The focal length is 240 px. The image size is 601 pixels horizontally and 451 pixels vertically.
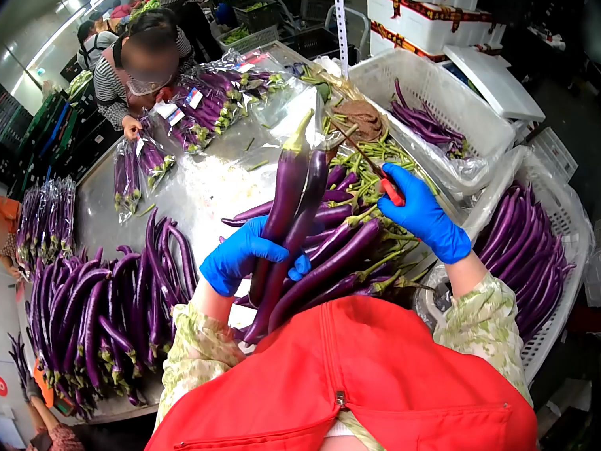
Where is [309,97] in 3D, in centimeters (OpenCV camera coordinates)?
(2.8, -42.3, 72.0)

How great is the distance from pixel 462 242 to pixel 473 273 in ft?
0.16

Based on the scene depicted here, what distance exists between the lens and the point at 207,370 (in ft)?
0.92

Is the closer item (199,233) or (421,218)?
(421,218)

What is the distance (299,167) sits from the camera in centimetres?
25.0

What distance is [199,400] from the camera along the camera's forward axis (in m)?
0.19

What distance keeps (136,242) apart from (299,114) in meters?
0.67

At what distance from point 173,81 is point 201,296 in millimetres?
885

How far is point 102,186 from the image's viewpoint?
31.07 inches

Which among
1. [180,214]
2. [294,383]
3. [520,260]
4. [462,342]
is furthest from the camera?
[180,214]

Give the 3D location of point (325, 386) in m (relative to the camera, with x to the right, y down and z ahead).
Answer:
(0.022, 0.143, 0.181)

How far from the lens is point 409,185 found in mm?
293

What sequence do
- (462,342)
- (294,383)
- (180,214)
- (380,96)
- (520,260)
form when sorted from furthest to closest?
1. (380,96)
2. (180,214)
3. (520,260)
4. (462,342)
5. (294,383)

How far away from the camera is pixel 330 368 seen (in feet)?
0.71

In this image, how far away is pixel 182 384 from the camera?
235 mm

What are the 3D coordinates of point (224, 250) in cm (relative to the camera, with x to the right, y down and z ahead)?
(-9.8, 3.2, 29.9)

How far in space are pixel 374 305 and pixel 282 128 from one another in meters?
0.57

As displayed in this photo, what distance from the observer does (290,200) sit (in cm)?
27.1

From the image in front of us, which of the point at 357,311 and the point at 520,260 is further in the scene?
the point at 520,260

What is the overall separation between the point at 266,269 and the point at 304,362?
0.13 m

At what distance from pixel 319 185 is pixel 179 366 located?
0.32 m

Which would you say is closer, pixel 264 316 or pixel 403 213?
pixel 403 213

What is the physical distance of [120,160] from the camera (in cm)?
73.3
